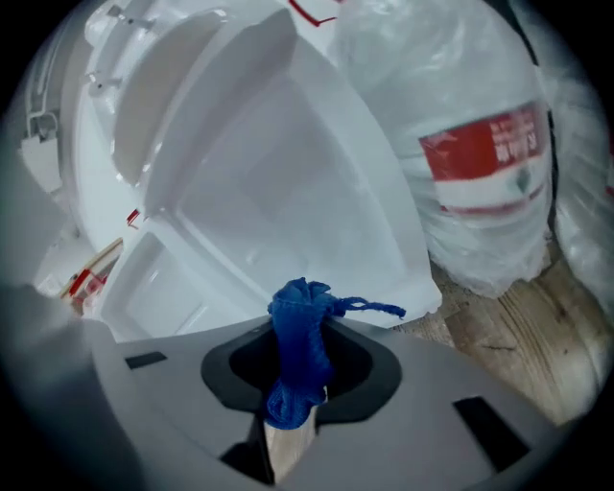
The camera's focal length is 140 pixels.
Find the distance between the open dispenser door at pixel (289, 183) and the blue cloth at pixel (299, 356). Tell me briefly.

6.1 inches

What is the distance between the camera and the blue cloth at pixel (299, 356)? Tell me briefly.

3.0 inches.

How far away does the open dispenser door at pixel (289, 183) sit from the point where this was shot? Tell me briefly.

5.9 inches from the camera.

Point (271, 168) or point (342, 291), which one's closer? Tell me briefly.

Going with point (271, 168).

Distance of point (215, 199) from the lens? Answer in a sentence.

The camera is 6.2 inches from point (215, 199).

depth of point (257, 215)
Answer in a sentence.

I'd estimate 7.0 inches.

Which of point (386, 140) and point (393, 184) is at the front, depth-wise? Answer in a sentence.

Point (386, 140) is in front.

